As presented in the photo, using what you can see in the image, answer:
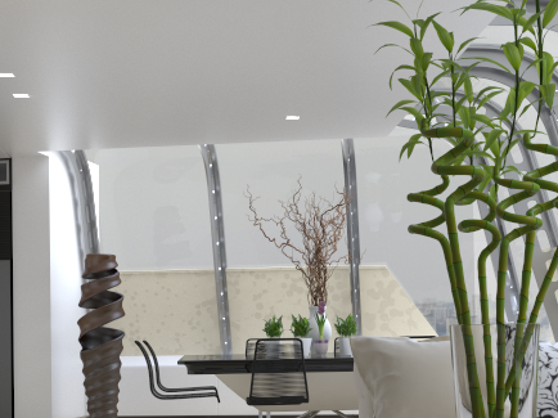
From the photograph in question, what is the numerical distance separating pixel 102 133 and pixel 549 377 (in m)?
7.73

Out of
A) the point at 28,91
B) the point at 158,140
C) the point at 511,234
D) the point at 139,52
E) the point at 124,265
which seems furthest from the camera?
the point at 124,265

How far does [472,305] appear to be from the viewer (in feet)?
42.0

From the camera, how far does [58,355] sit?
1237 cm

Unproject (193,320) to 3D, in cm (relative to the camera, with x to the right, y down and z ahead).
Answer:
(-100, 131, 1331)

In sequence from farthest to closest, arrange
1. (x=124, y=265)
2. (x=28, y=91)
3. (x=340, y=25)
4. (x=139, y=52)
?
(x=124, y=265) → (x=28, y=91) → (x=139, y=52) → (x=340, y=25)

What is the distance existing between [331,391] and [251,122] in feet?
9.30

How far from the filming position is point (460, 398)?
8.16 ft

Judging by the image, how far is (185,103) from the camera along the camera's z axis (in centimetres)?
974

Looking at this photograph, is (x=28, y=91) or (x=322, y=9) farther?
(x=28, y=91)

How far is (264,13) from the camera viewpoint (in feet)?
23.3

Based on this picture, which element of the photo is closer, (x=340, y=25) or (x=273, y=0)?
(x=273, y=0)

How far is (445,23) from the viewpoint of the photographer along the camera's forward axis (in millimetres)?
7371

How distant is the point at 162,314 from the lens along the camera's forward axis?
1337cm

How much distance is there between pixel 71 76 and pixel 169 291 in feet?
16.3

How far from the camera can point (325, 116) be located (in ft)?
34.0

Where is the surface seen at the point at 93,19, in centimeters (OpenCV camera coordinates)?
(-115, -116, 722)

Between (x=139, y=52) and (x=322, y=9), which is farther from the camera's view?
(x=139, y=52)

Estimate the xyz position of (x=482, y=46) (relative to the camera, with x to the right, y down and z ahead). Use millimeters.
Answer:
(1649, -1302, 9313)

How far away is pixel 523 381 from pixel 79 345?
36.0 ft

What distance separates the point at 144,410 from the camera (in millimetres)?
12934

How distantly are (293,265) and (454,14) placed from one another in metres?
6.25

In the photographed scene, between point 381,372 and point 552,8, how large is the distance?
69.0 inches
